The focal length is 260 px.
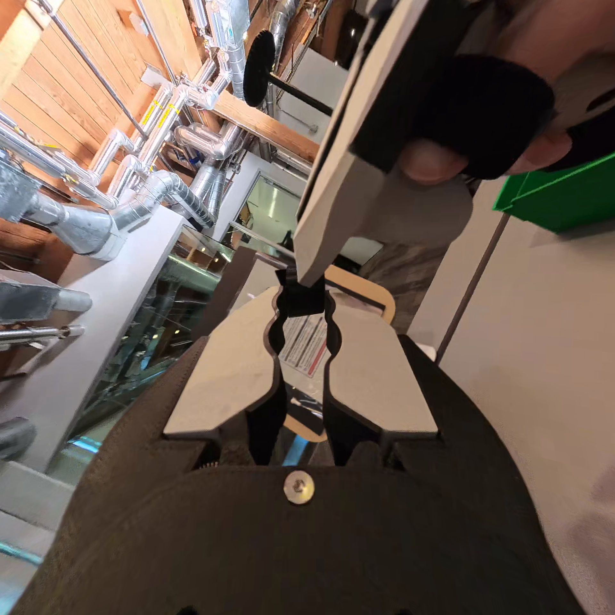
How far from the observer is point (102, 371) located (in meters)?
2.664

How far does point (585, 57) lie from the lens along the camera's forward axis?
7.6cm

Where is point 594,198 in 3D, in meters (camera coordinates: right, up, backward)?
(0.350, 0.133, -0.314)

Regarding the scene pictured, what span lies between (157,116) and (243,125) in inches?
33.40

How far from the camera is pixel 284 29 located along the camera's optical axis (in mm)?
3350

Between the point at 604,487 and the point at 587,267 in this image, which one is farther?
the point at 587,267

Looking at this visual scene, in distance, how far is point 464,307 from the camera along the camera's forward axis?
531mm

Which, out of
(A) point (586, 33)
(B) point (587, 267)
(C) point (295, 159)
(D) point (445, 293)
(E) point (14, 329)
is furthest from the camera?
(C) point (295, 159)

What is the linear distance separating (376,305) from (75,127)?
3.310 m

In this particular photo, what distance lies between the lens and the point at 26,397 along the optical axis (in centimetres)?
253.4

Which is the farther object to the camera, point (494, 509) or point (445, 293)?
point (445, 293)

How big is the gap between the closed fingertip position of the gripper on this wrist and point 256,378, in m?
0.075

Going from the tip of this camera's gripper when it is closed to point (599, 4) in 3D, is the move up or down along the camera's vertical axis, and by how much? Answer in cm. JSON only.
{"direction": "up", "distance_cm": 6.3}

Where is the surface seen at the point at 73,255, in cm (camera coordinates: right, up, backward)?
(-235.3, 52.1, -259.9)

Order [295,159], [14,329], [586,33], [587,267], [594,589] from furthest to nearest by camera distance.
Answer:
[295,159] → [14,329] → [587,267] → [594,589] → [586,33]

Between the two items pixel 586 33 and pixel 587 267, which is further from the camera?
pixel 587 267

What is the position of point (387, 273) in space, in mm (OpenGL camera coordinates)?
(1091, 472, -3537)

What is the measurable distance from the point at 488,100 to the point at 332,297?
7.9 cm

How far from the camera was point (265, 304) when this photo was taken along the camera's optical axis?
0.367 feet

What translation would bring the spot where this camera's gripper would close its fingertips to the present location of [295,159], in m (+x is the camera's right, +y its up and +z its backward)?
(-0.217, 2.616, -4.428)

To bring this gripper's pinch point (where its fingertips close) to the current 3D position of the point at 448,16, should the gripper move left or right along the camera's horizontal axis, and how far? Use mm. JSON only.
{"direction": "right", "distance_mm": 31}

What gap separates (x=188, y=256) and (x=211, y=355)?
4962 millimetres

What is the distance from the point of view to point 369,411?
68 mm

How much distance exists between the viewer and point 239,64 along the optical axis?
2793 millimetres

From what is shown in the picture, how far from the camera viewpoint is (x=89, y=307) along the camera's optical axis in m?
2.592

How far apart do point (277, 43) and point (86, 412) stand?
209.73 inches
